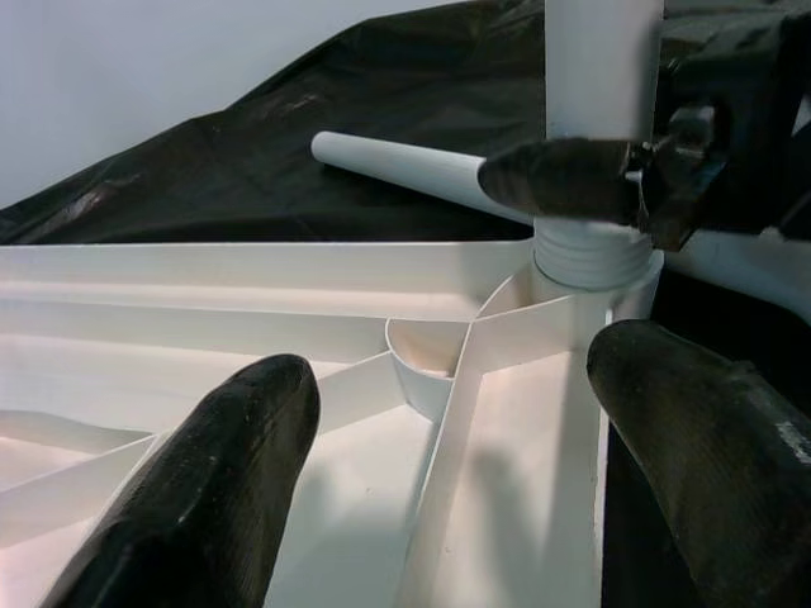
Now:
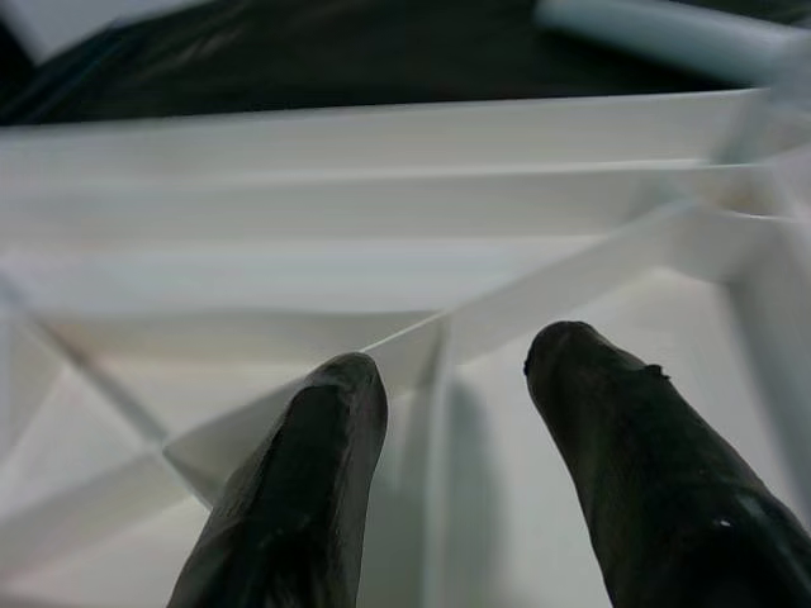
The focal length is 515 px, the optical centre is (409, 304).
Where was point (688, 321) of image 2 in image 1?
hidden
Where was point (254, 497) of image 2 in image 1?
on the gripper
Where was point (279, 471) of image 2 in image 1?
on the gripper
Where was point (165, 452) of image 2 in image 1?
out of view
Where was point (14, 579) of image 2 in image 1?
out of view
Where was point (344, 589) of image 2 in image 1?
on the gripper
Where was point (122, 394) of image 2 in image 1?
out of view
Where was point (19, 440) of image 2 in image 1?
out of view
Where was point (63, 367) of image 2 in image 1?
out of view
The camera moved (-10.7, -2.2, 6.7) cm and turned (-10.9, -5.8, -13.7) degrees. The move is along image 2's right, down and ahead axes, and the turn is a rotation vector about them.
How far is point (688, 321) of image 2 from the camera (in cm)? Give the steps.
Match in image 1: hidden, so can't triangulate
Estimated depth ~ 15.3 cm
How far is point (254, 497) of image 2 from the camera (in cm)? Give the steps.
Match in image 1: it moves with the camera, so can't triangulate
Estimated depth ~ 6.1 cm
